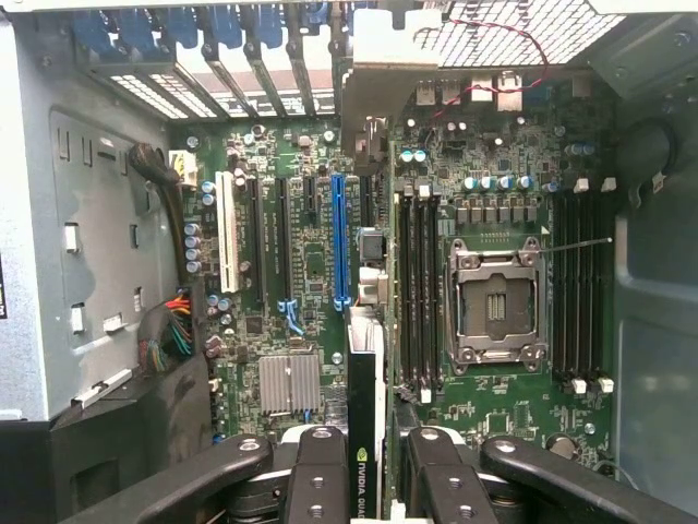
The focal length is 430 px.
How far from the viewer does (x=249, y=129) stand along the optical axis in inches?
12.39

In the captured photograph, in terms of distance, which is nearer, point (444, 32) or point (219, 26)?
point (219, 26)

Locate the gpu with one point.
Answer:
[364,381]

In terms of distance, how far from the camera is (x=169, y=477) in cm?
8.5

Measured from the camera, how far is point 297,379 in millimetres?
322

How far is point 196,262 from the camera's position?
315mm

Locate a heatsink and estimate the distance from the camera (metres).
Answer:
(289, 383), 0.323 metres

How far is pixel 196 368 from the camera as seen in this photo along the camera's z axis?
0.933 feet

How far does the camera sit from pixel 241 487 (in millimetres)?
92

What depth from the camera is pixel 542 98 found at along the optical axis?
0.311 metres

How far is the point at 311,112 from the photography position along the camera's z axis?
0.998ft

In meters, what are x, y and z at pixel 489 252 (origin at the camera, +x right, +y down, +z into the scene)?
(0.105, -0.011, 0.319)

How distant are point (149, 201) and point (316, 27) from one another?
157mm

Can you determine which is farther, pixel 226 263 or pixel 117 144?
pixel 226 263

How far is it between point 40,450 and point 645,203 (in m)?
0.372

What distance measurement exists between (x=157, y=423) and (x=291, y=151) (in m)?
0.199

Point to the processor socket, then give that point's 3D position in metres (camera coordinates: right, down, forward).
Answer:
(496, 306), at (0.112, 0.029, 0.323)

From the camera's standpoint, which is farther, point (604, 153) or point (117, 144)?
point (604, 153)

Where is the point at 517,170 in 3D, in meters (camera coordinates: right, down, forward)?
(0.126, -0.071, 0.317)
